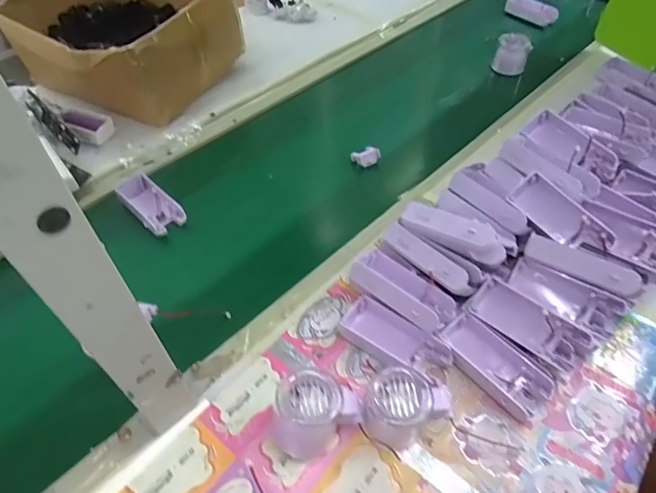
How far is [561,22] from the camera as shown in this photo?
3.655 ft

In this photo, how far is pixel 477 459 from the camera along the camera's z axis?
406mm

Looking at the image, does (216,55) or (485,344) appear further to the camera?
(216,55)

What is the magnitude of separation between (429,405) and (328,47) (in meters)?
0.83

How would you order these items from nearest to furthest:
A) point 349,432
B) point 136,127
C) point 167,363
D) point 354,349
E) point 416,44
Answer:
point 167,363 < point 349,432 < point 354,349 < point 136,127 < point 416,44

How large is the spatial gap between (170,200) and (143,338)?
0.31 m

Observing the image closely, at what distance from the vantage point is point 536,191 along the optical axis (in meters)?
0.50

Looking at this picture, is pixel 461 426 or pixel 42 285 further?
pixel 461 426

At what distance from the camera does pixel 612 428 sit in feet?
1.39

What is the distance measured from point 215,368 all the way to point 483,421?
263mm

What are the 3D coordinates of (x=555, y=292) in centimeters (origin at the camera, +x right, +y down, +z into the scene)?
(23.9, 4.8, 48.3)

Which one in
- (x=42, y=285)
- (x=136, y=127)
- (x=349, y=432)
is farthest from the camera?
(x=136, y=127)

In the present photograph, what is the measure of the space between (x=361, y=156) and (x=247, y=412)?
0.39 metres

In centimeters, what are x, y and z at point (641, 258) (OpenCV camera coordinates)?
(31.8, 1.3, 46.6)

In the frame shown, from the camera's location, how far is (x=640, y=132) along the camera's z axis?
1.913 ft

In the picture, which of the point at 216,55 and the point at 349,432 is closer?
the point at 349,432

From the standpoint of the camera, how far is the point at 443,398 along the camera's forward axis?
15.95 inches

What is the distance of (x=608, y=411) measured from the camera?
1.418 feet

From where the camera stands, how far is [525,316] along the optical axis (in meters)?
0.46

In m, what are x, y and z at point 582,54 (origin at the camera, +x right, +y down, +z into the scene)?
(0.484, -0.365, 0.878)

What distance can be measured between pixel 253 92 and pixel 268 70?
0.860ft

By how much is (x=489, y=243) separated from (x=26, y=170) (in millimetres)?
371

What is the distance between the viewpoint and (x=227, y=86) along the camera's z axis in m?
0.79
